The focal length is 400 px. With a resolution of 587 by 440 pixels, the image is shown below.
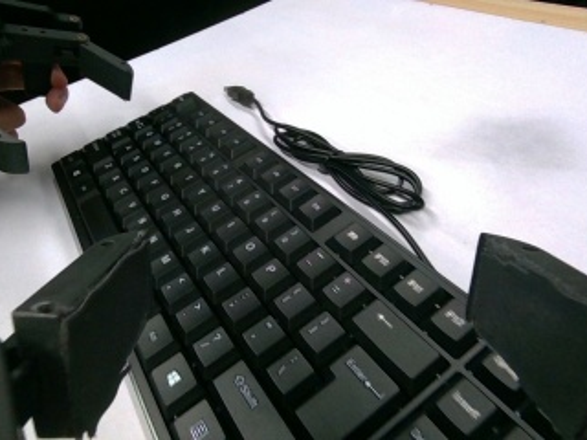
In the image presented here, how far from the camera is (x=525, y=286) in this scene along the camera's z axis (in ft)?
0.26

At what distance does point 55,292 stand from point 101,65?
0.25 m

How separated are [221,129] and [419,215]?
0.15 metres

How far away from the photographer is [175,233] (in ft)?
0.71

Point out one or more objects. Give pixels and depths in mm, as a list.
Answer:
- USB plug [241,92]: 339 mm

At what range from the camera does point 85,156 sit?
296 mm

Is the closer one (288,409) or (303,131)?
(288,409)

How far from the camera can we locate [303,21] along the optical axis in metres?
0.46

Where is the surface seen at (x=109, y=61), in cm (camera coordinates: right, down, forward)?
(-12.6, -10.9, 26.4)

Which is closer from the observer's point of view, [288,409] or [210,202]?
[288,409]

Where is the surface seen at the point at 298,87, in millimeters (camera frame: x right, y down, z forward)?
(4, -116, 348)

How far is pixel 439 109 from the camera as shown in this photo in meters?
0.29

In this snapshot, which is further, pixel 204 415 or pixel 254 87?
pixel 254 87

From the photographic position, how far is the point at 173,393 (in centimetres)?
15.1

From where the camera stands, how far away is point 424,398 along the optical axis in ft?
0.45

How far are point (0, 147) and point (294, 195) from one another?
0.493ft

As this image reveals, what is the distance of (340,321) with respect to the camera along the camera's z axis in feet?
0.54

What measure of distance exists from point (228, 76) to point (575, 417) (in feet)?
1.25
